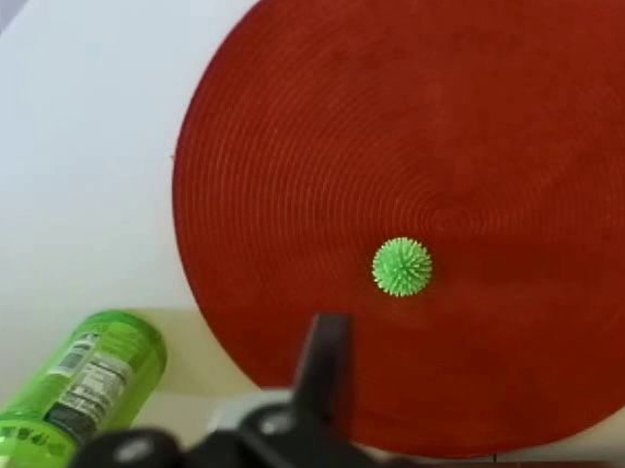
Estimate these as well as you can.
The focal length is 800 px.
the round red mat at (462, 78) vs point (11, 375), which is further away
point (11, 375)

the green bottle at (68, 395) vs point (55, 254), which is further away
point (55, 254)

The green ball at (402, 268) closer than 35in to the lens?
yes

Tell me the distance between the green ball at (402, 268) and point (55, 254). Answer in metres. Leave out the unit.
0.246

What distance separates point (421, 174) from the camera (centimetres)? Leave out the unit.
52.6

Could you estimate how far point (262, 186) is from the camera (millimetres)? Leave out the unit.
546

